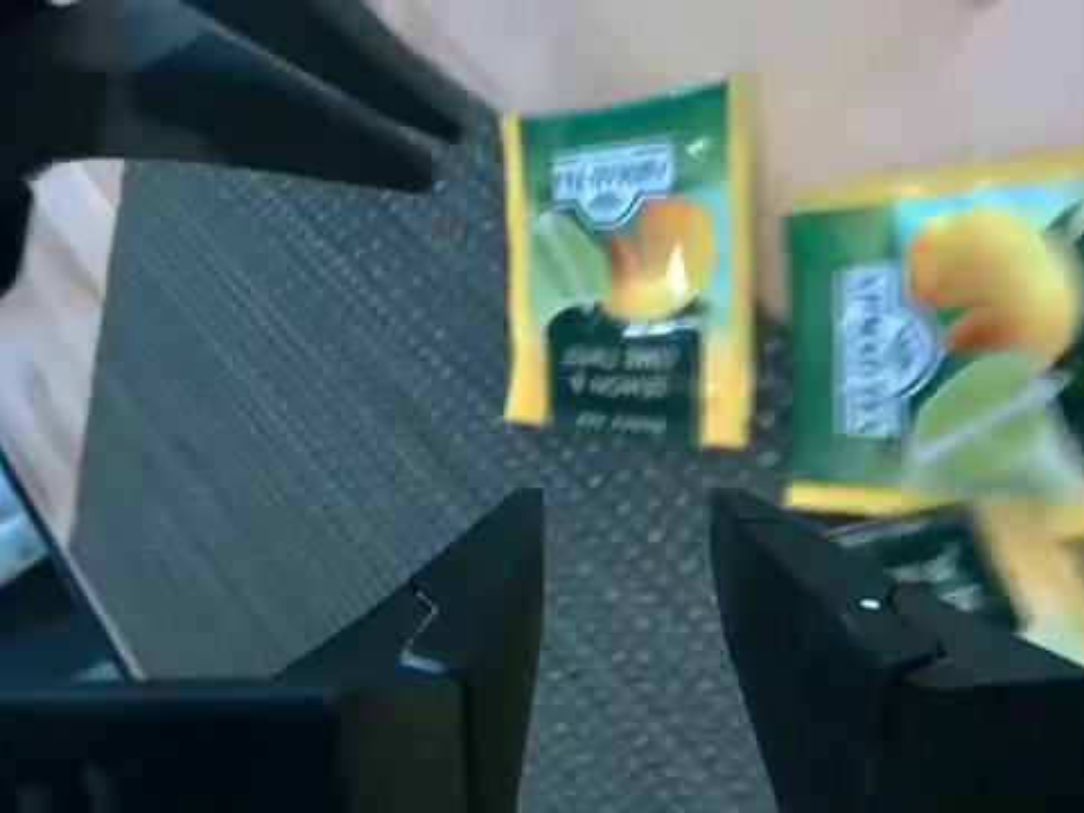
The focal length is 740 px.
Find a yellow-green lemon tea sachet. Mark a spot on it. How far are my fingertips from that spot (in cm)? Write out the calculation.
Where the fingertips would meet: pixel (643, 530), depth ~ 10.9 cm
Yellow-green lemon tea sachet: pixel (628, 177), depth ~ 16.2 cm
Ahead = object depth - fingertip depth = 16.2 - 10.9 = 5.3 cm
Right of the fingertips ~ 0.2 cm
Down from the fingertips ~ -6.9 cm
Distance = sqrt(ahead**2 + right**2 + down**2) = sqrt(5.3**2 + 0.2**2 + (-6.9)**2) = 8.7 cm
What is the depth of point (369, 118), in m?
0.143
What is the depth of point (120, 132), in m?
0.121
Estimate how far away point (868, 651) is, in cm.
6.4
